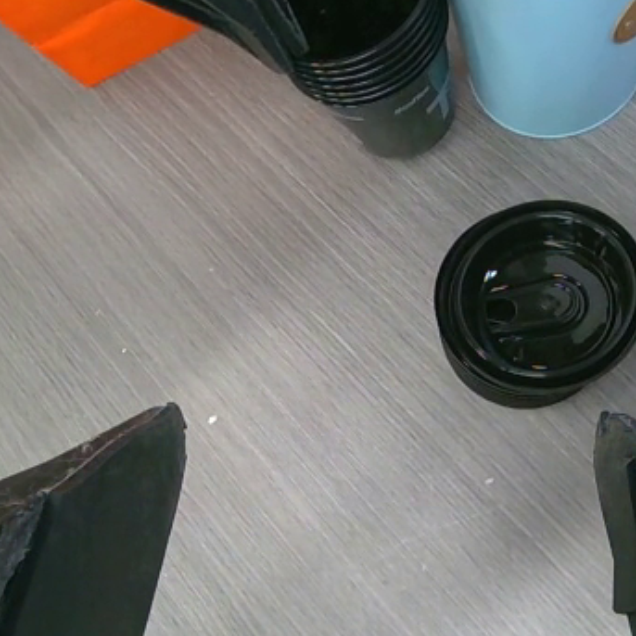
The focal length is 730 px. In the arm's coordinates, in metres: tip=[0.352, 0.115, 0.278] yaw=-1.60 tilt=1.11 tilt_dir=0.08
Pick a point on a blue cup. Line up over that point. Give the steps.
Blue cup: at (553, 23)
Going straight down, the gripper lands at: (497, 479)
Offset right in the image ≈ 0.040 m
Offset up in the image ≈ 0.195 m
Image right, in the arm's axes = (cos(yaw), sin(yaw)) = (cos(-1.60), sin(-1.60)) = (-0.029, -1.000)
Image up, in the arm's axes = (-sin(yaw), cos(yaw)) = (1.000, -0.029)
Move = offset right * image right + offset up * image up = 0.040 * (-0.029, -1.000) + 0.195 * (1.000, -0.029) = (0.194, -0.046) m
Target = tip + move = (0.352, 0.115) + (0.194, -0.046) = (0.546, 0.069) m
Length of the move = sqrt(0.194^2 + (-0.046)^2) = 0.199 m
Lined up before moving (within 0.02 m)? 0.199 >= 0.02, so no
